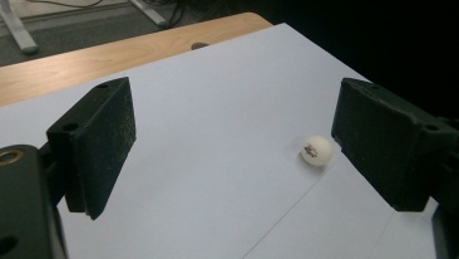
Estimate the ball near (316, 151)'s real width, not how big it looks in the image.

0.038 metres

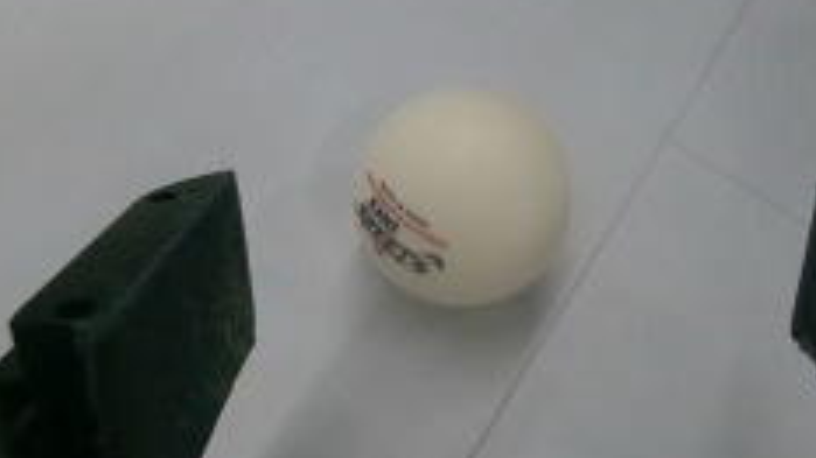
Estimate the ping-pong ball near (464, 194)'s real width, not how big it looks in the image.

0.037 metres

